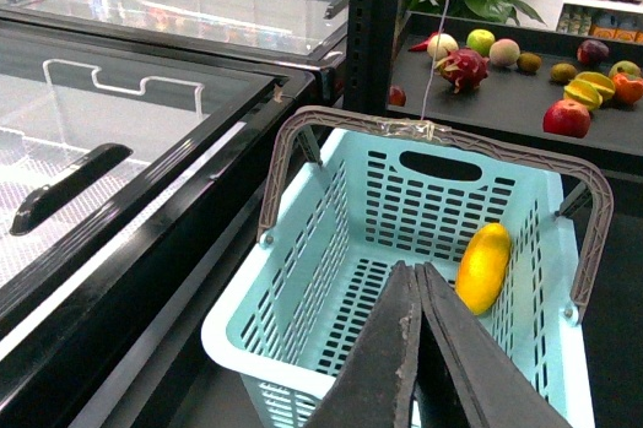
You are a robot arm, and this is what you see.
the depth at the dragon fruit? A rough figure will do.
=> 121 cm
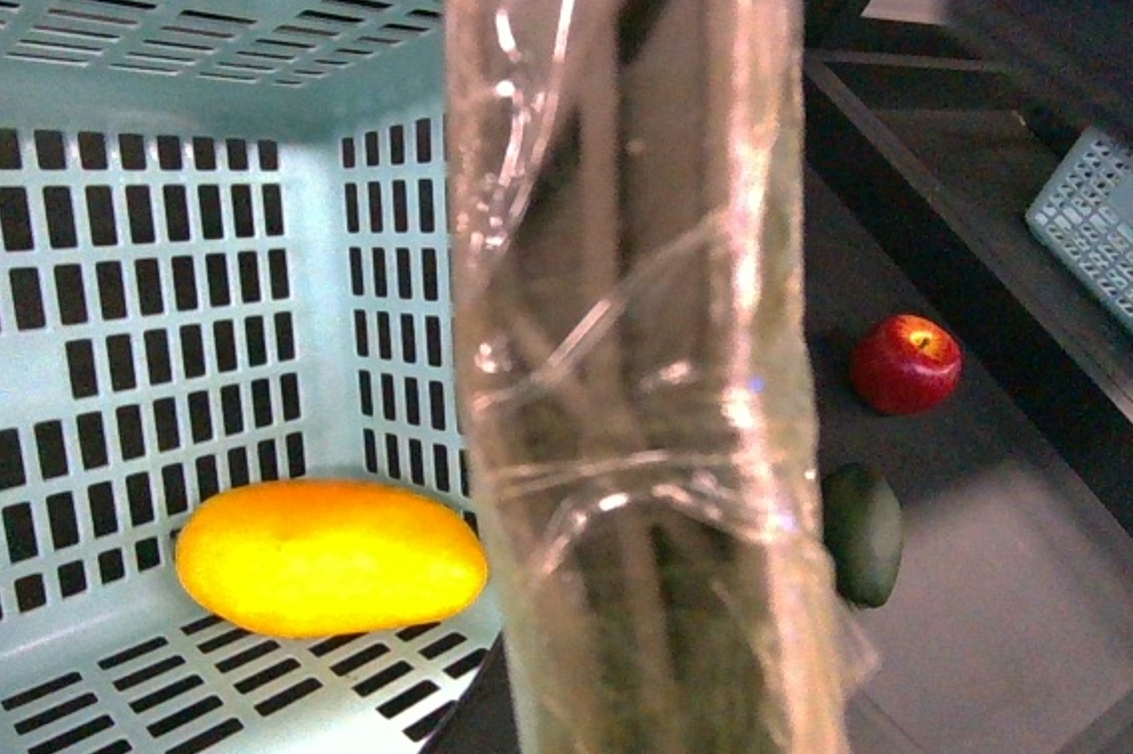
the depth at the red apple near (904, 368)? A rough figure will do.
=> 65 cm
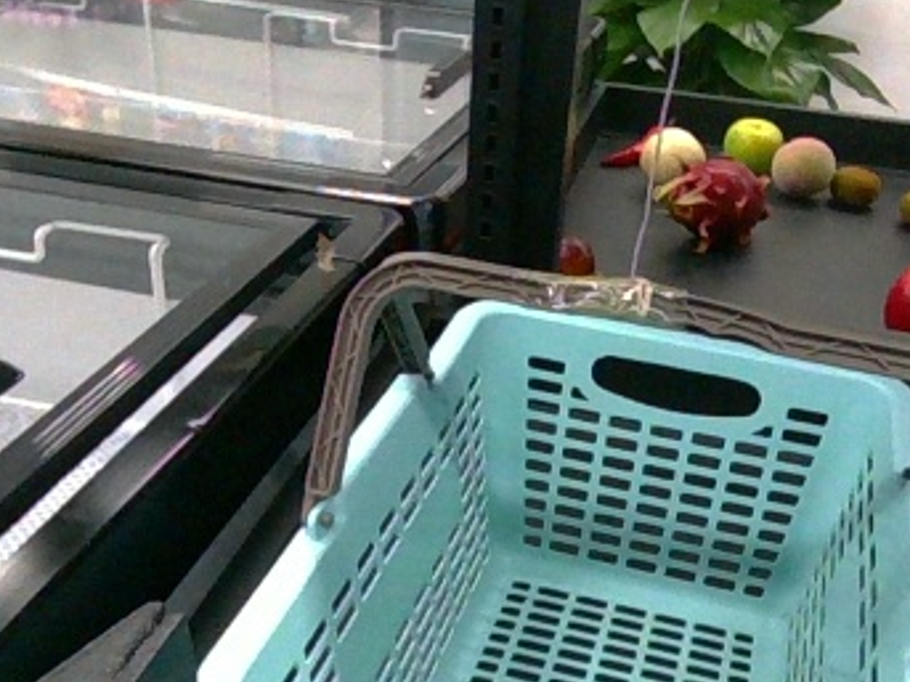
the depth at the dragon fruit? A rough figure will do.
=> 125 cm
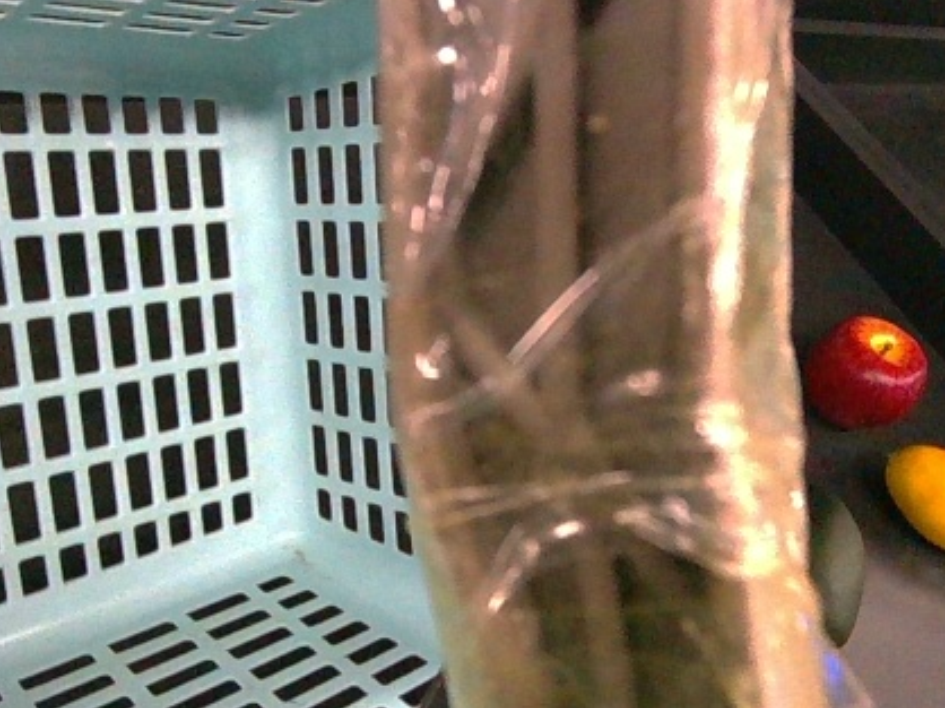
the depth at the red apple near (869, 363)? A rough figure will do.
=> 65 cm
